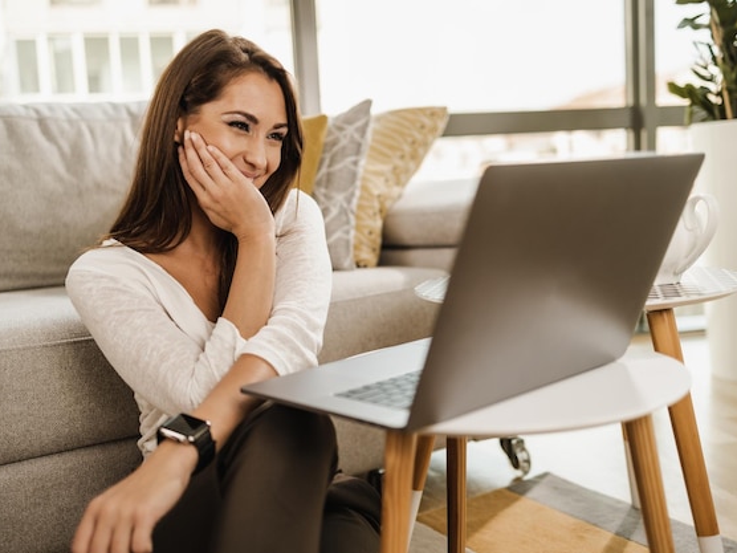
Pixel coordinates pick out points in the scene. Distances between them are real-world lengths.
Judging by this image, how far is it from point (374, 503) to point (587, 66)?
107 inches

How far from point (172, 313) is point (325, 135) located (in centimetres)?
105

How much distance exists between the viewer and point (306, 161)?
2.11 meters

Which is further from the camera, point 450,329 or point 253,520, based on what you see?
point 253,520

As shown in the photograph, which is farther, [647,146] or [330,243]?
[647,146]

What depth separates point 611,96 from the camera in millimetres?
3500

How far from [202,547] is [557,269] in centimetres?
58

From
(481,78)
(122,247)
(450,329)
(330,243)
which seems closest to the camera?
(450,329)

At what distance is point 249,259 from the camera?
121cm

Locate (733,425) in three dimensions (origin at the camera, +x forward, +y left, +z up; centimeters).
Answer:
(228, -95, -38)

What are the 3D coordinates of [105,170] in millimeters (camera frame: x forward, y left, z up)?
(2002, 593, 239)

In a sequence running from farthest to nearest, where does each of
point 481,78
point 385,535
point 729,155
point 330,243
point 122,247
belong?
point 481,78 > point 729,155 > point 330,243 > point 122,247 > point 385,535

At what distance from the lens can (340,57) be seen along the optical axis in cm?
305

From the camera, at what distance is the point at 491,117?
3181 mm

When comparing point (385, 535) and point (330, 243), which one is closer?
point (385, 535)

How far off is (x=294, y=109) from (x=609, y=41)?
8.11ft

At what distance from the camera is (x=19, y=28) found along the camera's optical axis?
8.67 ft

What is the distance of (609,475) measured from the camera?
198 cm

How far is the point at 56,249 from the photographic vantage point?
76.4 inches

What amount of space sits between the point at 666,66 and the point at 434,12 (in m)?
0.97

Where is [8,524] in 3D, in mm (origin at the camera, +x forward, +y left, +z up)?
(1437, 581, -400)

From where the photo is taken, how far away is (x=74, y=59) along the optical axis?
272cm

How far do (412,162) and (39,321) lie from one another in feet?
3.69
